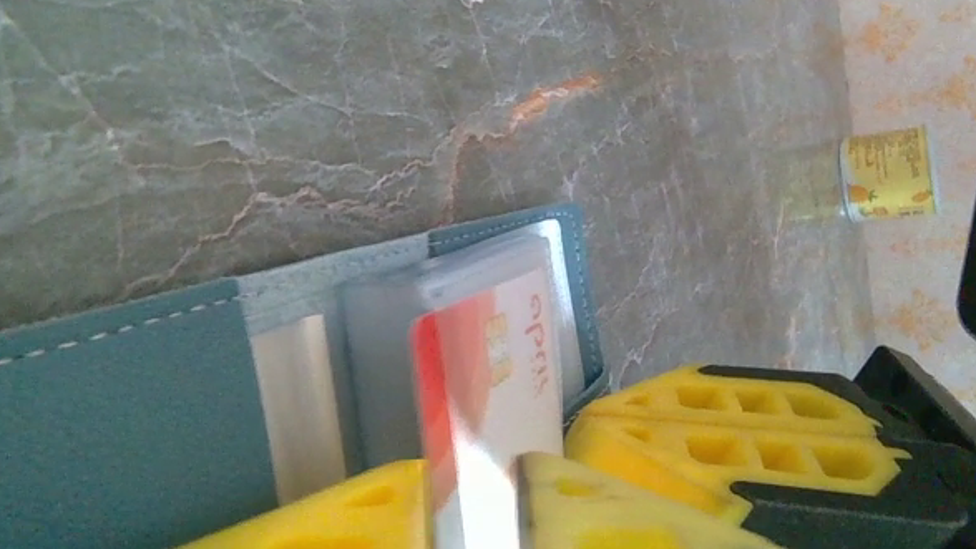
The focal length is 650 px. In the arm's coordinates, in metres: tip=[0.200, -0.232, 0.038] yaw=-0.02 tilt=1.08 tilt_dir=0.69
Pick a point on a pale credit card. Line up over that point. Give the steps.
Pale credit card: pixel (500, 347)
Spot straight below the gripper: (370, 474)
Error right in the picture ≈ 0.018 m
Error up in the picture ≈ 0.021 m
Picture right, in the arm's axes = (cos(yaw), sin(yaw)) = (cos(-0.02), sin(-0.02)) = (1.000, -0.020)
Picture up, in the arm's axes = (-sin(yaw), cos(yaw)) = (0.020, 1.000)
Move = error right · picture right + error up · picture up = 0.018 · (1.000, -0.020) + 0.021 · (0.020, 1.000) = (0.018, 0.021) m
Target = tip + move = (0.200, -0.232) + (0.018, 0.021) = (0.218, -0.211) m
Length of the move = √(0.018² + 0.021²) = 0.028 m
Lined up before moving (within 0.02 m)? 0.028 ≥ 0.02, so no
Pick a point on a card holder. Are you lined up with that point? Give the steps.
Card holder: pixel (100, 397)
Spot straight below the gripper: (370, 474)
Error right in the picture ≈ -0.043 m
Error up in the picture ≈ 0.015 m
Picture right, in the arm's axes = (cos(yaw), sin(yaw)) = (cos(-0.02), sin(-0.02)) = (1.000, -0.020)
Picture up, in the arm's axes = (-sin(yaw), cos(yaw)) = (0.020, 1.000)
Move = error right · picture right + error up · picture up = -0.043 · (1.000, -0.020) + 0.015 · (0.020, 1.000) = (-0.043, 0.016) m
Target = tip + move = (0.200, -0.232) + (-0.043, 0.016) = (0.157, -0.216) m
Length of the move = √((-0.043)² + 0.016²) = 0.046 m
Lined up (within 0.02 m)? 0.046 ≥ 0.02, so no
